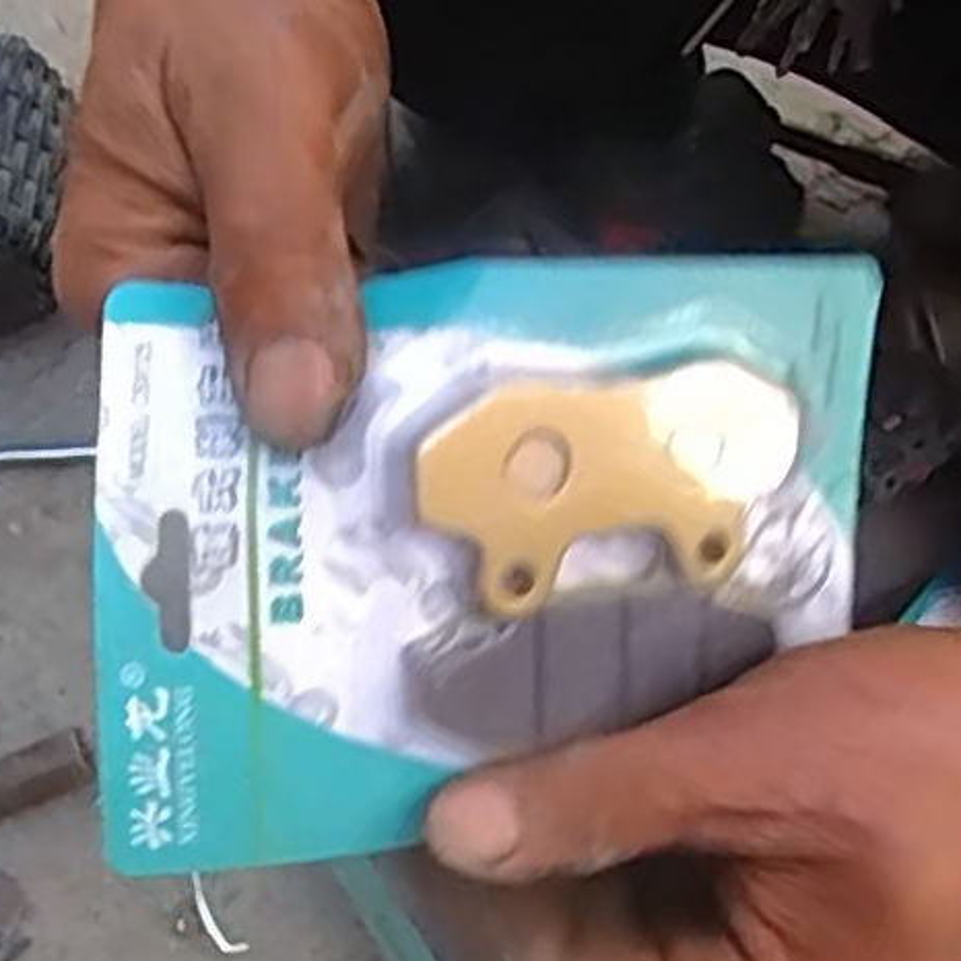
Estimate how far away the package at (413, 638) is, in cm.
22.6
